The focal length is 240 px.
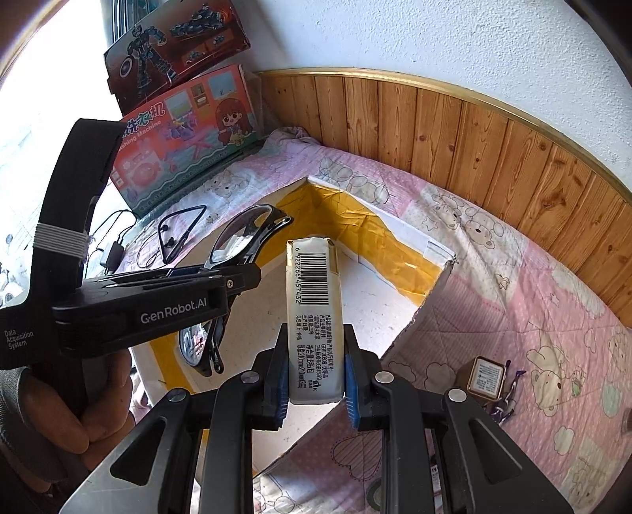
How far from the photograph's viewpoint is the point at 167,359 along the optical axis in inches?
9.66

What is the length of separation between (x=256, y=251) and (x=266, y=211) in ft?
0.106

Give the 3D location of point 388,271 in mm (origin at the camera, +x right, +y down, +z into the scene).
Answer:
(97, 5, 317)

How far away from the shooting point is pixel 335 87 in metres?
0.459

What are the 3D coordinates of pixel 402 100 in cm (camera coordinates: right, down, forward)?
(17.4, -33.6, 38.0)

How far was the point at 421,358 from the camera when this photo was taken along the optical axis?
10.54 inches

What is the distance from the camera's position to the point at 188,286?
9.1cm

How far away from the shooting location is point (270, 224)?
169 millimetres

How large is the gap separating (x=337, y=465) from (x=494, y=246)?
0.417 m

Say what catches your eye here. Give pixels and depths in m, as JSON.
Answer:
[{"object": "charger", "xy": [113, 253], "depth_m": 0.428}, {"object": "gold-and-white tissue pack", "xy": [314, 308], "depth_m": 0.101}, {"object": "small gold bottle", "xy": [485, 378], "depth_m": 0.196}, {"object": "box", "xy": [395, 245], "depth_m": 0.275}]

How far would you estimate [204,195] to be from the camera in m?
0.543

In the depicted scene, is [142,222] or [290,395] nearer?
[290,395]

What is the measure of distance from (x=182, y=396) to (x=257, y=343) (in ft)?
0.823

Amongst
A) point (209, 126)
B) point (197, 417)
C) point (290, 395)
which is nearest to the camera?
point (197, 417)

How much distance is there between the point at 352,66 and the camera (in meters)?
0.390

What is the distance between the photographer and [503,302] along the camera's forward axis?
0.944 ft

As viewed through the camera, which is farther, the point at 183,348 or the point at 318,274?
the point at 183,348

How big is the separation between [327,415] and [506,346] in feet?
0.911
